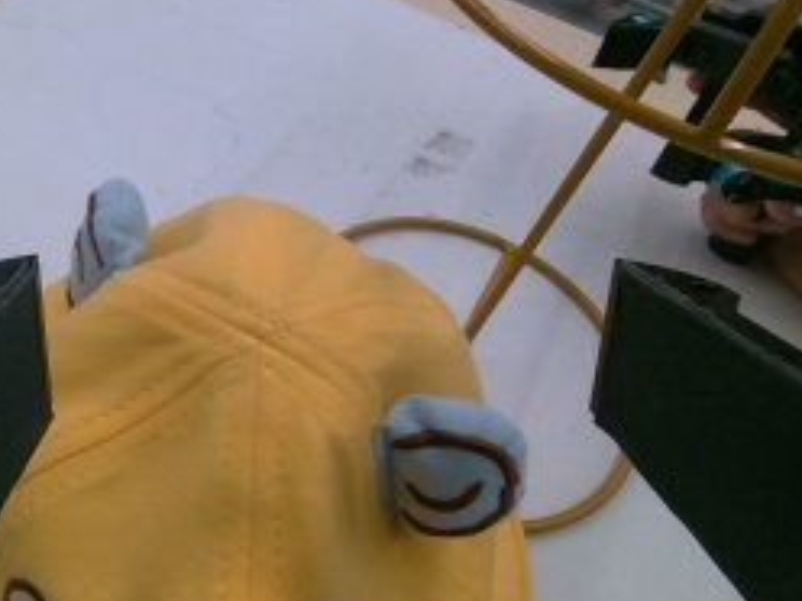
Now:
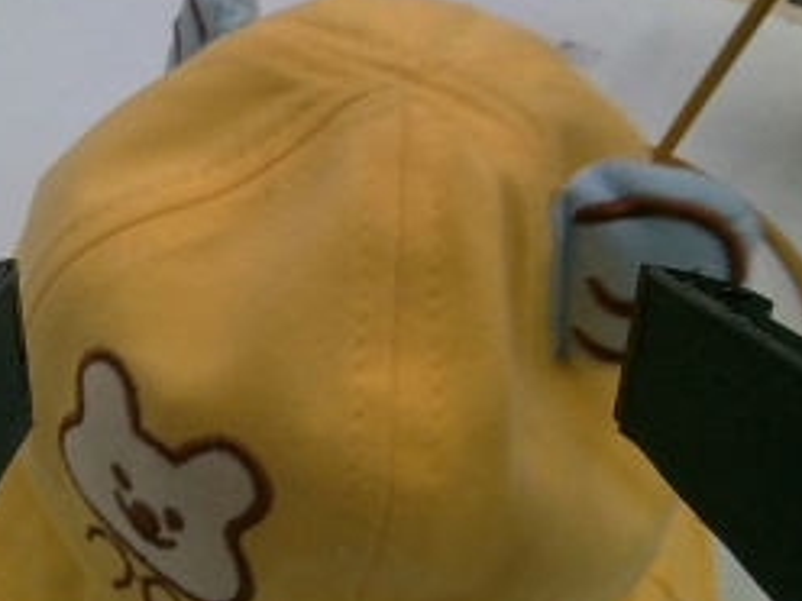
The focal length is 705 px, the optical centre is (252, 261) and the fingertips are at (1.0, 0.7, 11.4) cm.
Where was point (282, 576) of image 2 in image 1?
out of view
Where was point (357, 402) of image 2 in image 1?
out of view
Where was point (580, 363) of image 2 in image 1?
[409, 530]
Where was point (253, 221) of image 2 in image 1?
[143, 463]
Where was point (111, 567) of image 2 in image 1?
out of view
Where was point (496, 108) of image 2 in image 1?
[328, 369]
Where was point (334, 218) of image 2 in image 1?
[203, 472]
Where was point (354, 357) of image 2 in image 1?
[218, 589]
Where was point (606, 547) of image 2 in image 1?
out of view
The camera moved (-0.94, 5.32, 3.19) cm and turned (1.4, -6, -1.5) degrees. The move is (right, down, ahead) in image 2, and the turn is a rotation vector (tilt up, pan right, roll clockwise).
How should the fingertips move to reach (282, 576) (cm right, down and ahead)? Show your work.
In image 1: out of view, so can't triangulate
Depth by eye: about 10.9 cm
Right of the camera = (x - centre x) * depth / focal length = (282 - 252) * 10.9 / 705 = 0.5 cm
Down from the camera = (y - centre y) * depth / focal length = (576 - 261) * 10.9 / 705 = 4.9 cm
Offset = (right, down, depth) - fingertips = (0.5, 4.9, 10.9) - (1.0, 0.7, 11.4) = (-0.5, 4.2, -0.5) cm
Is that point where the fingertips would close? no
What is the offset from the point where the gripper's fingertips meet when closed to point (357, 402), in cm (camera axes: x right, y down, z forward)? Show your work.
In image 1: out of view, so can't triangulate
Depth by eye: about 10.1 cm
Right of the camera = (x - centre x) * depth / focal length = (357 - 252) * 10.1 / 705 = 1.5 cm
Down from the camera = (y - centre y) * depth / focal length = (402 - 261) * 10.1 / 705 = 2.0 cm
Offset = (right, down, depth) - fingertips = (1.5, 2.0, 10.1) - (1.0, 0.7, 11.4) = (0.5, 1.3, -1.3) cm
Is that point where the fingertips would close? yes
